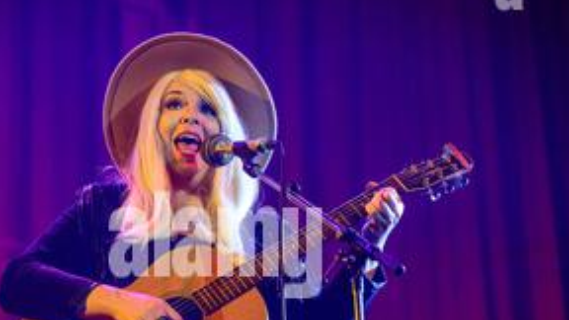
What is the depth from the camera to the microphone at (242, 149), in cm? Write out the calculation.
Opposite edges: (202, 146), (272, 153)
Real span parallel to the image plane ≈ 18.3 cm
Apparent span = √((272 − 202)² + (153 − 146)²) = 70 px
Focal length ≈ 930 px
Distance = focal length × real span / apparent span = 930 × 18.3 / 70 = 243.1 cm
